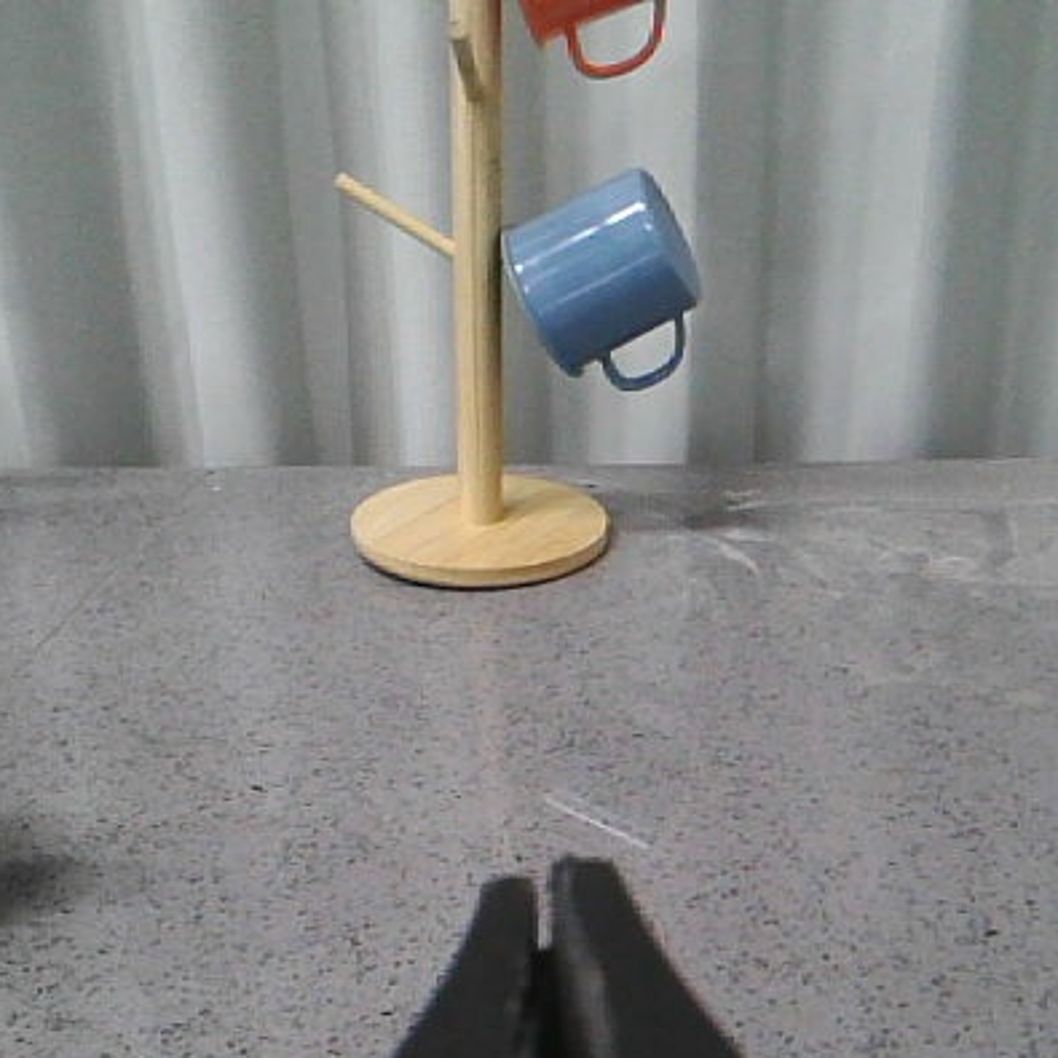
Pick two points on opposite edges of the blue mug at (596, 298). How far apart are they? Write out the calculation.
Real span ≈ 7.2 cm
Endpoints: (537, 328), (688, 254)
Span in pixels = sqrt((688 - 537)^2 + (328 - 254)^2) = 168 px
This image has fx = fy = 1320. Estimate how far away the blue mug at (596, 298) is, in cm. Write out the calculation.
Distance = focal length * real span / span in pixels = 1320 * 7.2 / 168 = 56.6 cm
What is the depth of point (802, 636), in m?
0.55
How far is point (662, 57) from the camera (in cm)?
70.1
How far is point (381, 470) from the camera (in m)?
0.76
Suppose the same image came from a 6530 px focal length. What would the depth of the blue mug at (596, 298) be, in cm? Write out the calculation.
Distance = focal length * real span / span in pixels = 6530 * 7.2 / 168 = 279.9 cm
